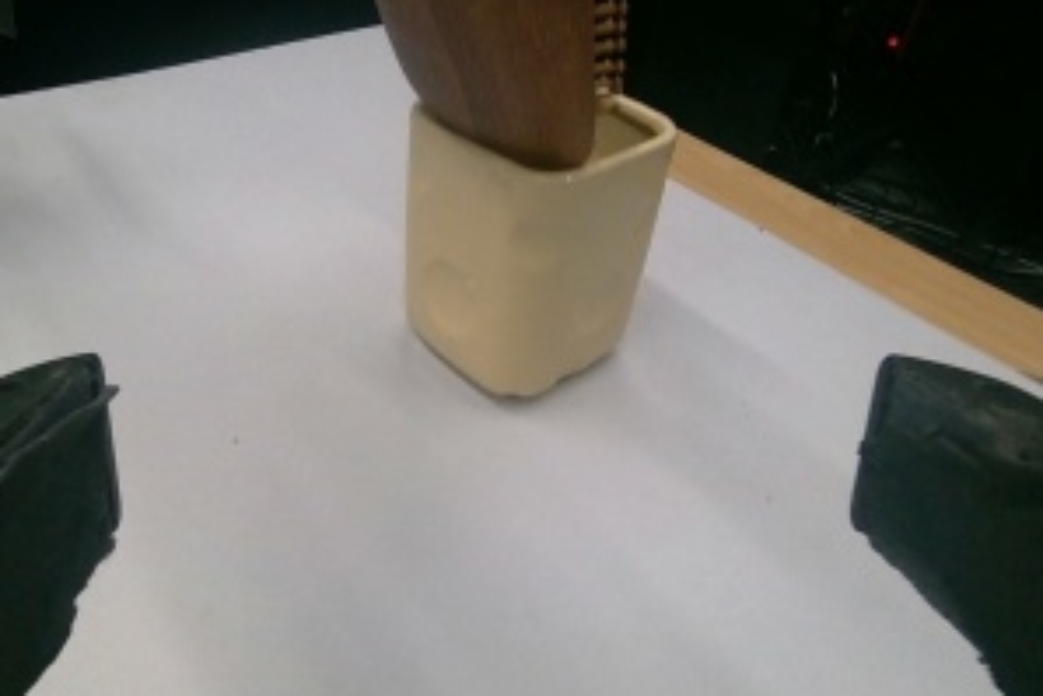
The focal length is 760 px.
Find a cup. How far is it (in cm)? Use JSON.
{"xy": [533, 239], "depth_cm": 26.5}
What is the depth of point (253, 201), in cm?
44.1
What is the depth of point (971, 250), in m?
1.637
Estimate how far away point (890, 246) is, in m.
0.462
